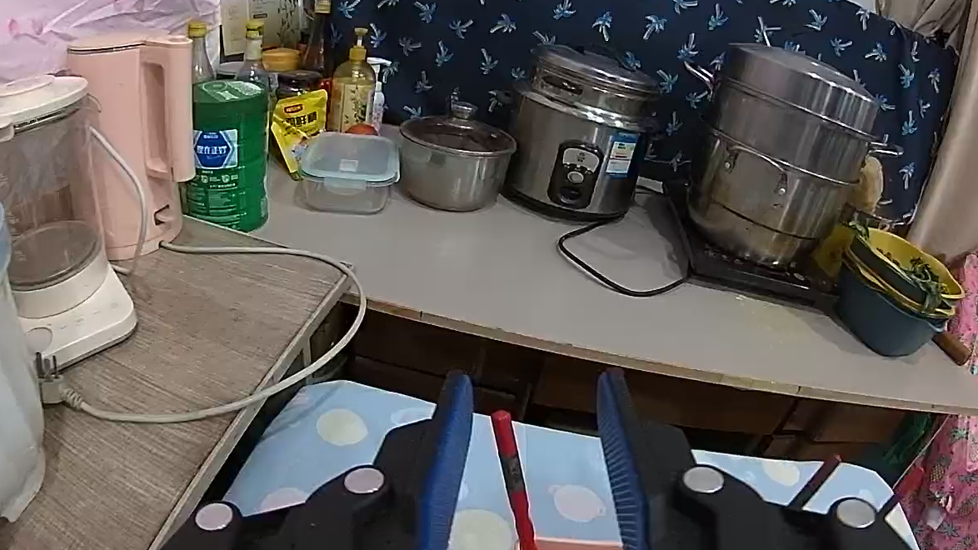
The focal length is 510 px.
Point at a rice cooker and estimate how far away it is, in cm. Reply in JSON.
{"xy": [584, 112], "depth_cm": 76.0}
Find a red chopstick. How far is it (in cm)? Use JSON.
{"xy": [501, 421], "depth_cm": 21.2}
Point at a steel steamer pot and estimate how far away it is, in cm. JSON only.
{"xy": [788, 123], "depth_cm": 65.1}
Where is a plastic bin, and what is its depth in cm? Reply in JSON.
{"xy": [348, 172], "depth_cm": 68.0}
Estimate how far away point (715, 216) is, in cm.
76.9
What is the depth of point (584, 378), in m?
0.683
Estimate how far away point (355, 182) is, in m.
0.677
